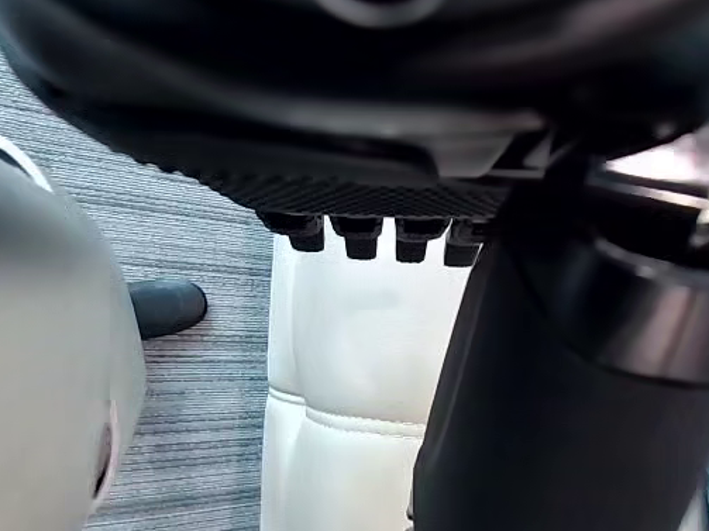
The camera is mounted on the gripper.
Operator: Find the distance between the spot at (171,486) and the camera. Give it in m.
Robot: The camera is 0.528 meters from the spot at (171,486).
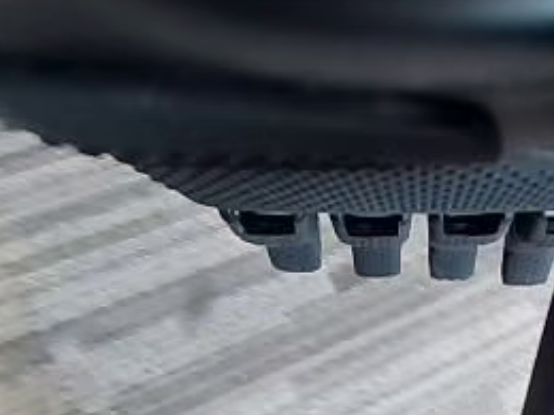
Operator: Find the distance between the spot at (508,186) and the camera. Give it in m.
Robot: The camera is 0.067 meters from the spot at (508,186).
